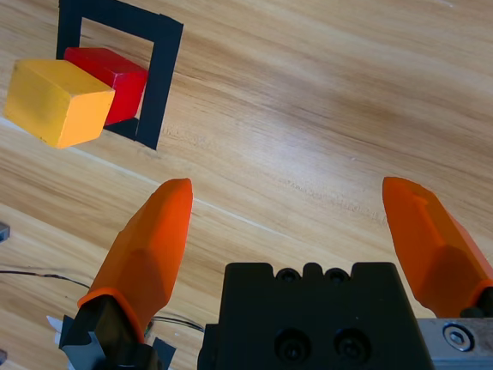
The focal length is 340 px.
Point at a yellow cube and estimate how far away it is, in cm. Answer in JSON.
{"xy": [56, 101], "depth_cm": 19.3}
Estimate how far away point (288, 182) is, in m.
0.266
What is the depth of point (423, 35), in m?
0.214
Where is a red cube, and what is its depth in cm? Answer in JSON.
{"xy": [116, 79], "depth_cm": 22.6}
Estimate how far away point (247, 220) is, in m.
0.284
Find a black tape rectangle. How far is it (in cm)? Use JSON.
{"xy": [164, 69], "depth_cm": 25.7}
